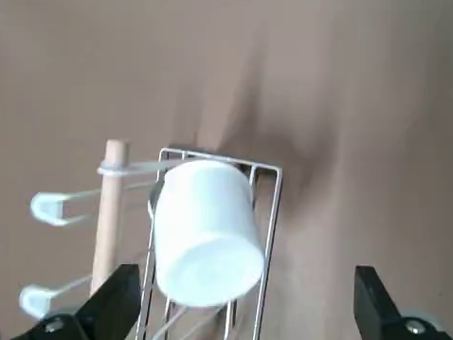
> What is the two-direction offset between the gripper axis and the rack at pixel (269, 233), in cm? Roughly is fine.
It's 1 cm to the right and 6 cm down.
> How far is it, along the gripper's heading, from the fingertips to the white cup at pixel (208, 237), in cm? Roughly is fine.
Estimated 4 cm.
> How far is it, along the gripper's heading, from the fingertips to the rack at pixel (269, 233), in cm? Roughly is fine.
Estimated 20 cm.
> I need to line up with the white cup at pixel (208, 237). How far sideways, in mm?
Just about 25 mm to the left.
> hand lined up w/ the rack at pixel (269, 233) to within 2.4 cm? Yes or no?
no
